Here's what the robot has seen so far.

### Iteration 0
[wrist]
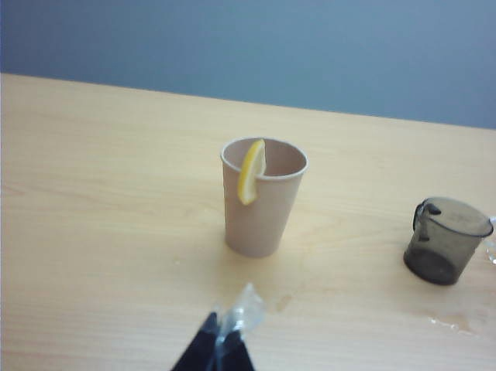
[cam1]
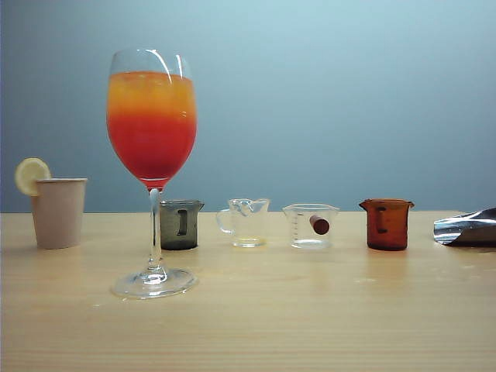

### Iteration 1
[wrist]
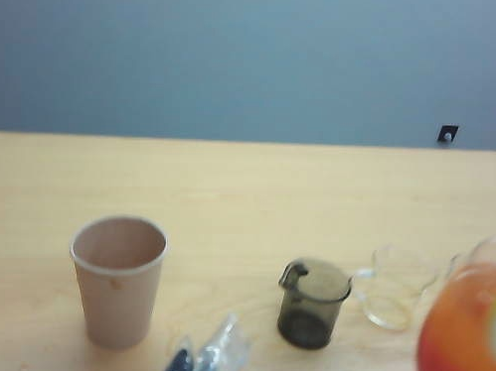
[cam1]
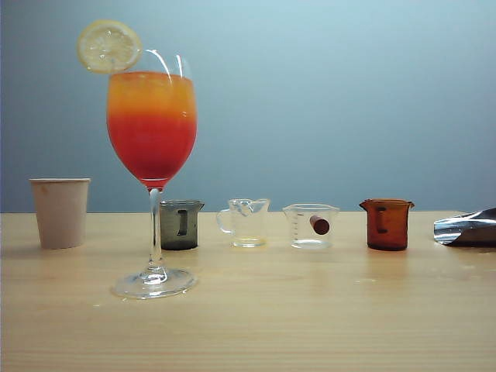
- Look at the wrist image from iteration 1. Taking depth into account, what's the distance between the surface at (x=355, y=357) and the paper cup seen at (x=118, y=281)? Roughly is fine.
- About 22 cm.
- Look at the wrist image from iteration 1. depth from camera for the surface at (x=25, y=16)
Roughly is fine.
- Approximately 146 cm.
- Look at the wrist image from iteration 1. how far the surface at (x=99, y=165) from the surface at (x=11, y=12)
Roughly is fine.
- Estimated: 109 cm.
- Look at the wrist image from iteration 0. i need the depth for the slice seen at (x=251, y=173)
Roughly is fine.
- The slice seen at (x=251, y=173) sits about 25 cm away.
